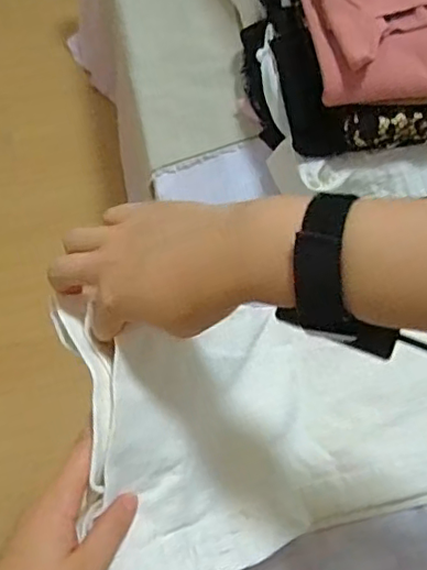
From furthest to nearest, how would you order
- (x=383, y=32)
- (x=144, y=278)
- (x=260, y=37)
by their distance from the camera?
(x=260, y=37) → (x=383, y=32) → (x=144, y=278)

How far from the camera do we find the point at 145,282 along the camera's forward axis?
1.154 ft

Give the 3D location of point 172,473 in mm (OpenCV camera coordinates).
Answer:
(-28, 128, 438)

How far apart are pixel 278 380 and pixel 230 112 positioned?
13.49 inches

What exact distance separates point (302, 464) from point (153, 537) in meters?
0.186

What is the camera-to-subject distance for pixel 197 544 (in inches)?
17.60

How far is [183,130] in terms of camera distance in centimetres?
75.4

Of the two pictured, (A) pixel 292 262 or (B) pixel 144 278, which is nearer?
(A) pixel 292 262

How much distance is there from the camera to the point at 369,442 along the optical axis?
56.4 centimetres

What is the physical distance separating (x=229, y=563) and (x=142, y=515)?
0.277ft

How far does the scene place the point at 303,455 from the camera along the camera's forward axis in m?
0.566

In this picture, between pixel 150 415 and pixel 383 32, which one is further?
pixel 383 32

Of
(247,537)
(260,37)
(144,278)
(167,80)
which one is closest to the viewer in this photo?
(144,278)

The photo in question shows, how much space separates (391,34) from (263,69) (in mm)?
150

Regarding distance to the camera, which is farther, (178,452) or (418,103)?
(418,103)

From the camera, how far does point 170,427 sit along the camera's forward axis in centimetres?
42.9

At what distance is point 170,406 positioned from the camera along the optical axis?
17.08 inches

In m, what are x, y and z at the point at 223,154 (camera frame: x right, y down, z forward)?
(0.013, -0.156, 0.727)

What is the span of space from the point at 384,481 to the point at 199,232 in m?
0.336

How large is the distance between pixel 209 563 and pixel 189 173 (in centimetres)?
43.6

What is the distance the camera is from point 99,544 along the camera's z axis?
388 mm

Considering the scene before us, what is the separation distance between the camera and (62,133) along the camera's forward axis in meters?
1.255

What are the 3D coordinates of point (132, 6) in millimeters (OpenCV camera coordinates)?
(-112, -389, 838)
